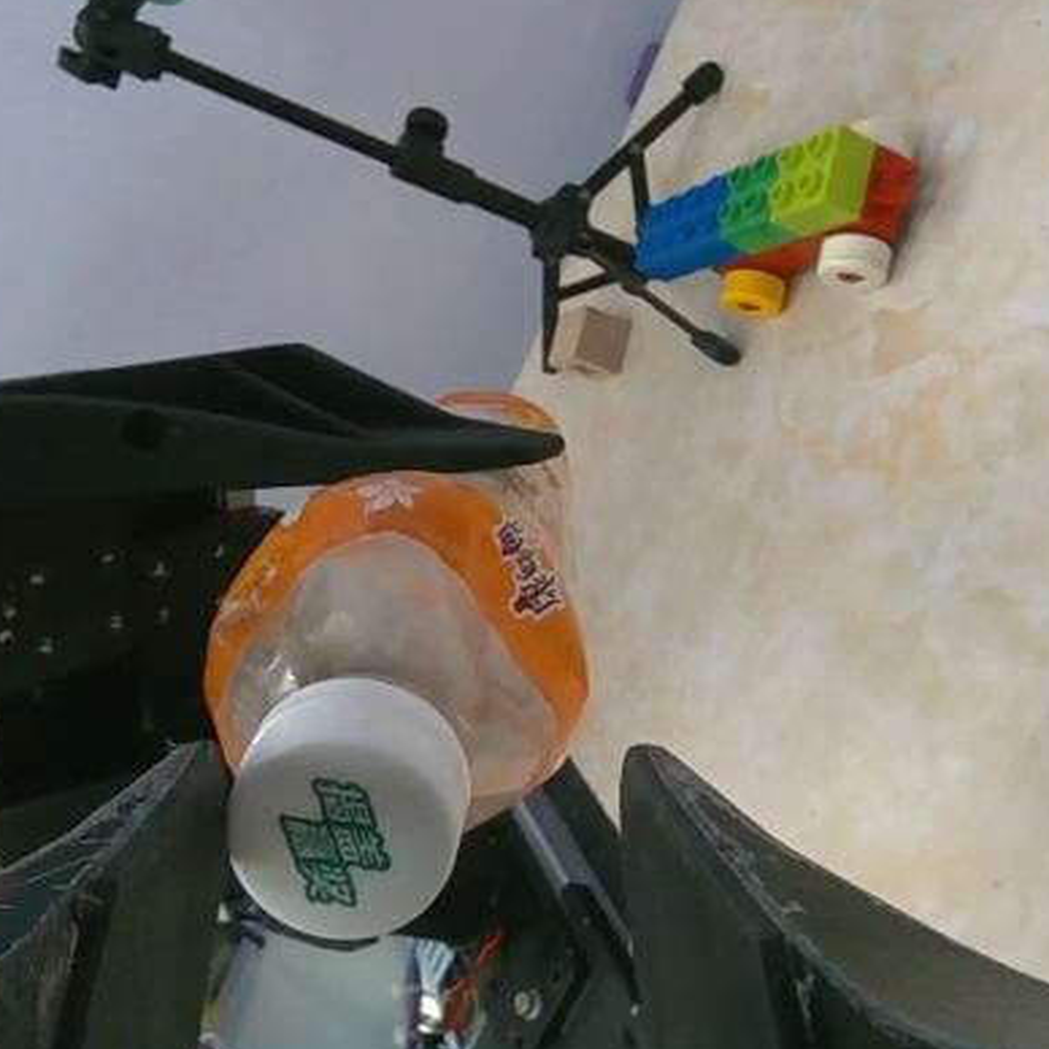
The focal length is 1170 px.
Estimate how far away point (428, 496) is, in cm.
19.4
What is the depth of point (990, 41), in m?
0.447
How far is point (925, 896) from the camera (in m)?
0.374
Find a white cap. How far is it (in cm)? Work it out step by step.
Location: (350, 804)
Edge pixels: (316, 933), (378, 683)
Size in the image = √((378 - 316)² + (933 - 683)²) = 258 px
True size ≈ 3.2 cm
Depth = focal length × true size / size in the image = 1170 × 3.2 / 258 = 14.5 cm
